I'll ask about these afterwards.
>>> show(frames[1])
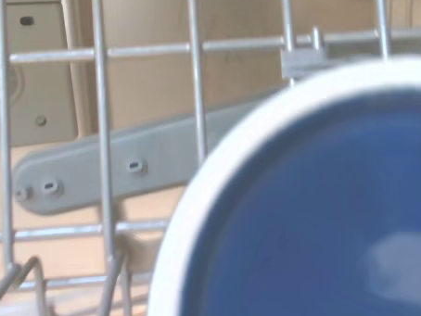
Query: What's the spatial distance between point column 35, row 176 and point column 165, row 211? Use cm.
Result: 25.4 cm
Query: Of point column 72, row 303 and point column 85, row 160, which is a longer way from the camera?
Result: point column 72, row 303
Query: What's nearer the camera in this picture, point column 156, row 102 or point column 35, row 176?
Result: point column 35, row 176
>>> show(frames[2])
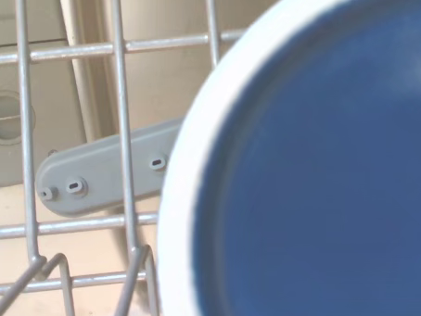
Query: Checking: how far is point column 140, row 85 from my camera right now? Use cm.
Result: 46.3 cm
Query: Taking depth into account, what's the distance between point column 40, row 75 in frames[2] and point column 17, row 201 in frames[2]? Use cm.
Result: 9.8 cm
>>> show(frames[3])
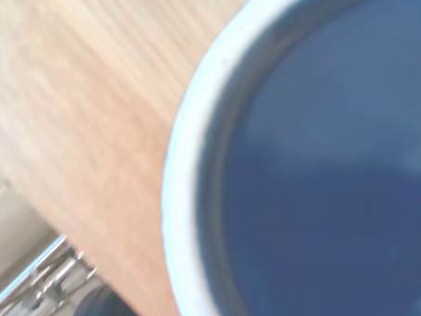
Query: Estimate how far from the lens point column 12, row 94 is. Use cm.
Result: 18.0 cm
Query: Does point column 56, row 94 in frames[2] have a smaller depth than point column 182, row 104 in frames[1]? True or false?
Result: true
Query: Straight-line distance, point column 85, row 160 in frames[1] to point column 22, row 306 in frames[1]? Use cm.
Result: 25.3 cm
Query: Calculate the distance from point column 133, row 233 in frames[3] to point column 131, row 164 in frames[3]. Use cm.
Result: 2.2 cm
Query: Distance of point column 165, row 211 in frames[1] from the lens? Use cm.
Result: 47.9 cm
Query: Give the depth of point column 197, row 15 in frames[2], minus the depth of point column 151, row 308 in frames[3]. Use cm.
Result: 29.5 cm
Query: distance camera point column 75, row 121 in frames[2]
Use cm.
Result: 42.3 cm
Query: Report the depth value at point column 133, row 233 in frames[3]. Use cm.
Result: 17.9 cm
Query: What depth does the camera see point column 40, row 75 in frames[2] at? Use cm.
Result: 41.2 cm
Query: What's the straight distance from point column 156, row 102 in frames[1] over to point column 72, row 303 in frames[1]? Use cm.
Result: 17.8 cm
